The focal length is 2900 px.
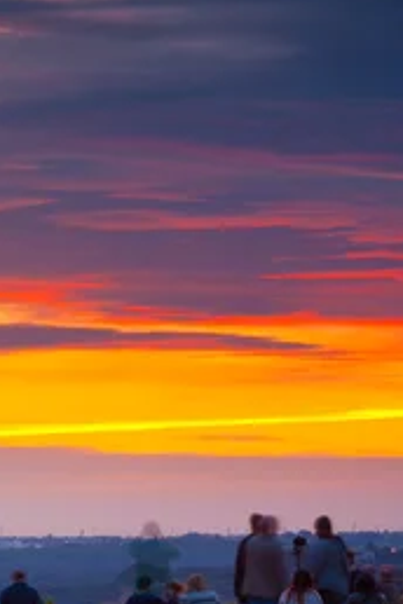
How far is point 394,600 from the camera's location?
30861mm

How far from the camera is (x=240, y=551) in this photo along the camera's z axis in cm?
3054

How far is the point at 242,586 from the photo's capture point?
30.5 metres

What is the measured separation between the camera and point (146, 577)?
3174cm

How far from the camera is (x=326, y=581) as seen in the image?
3077 centimetres
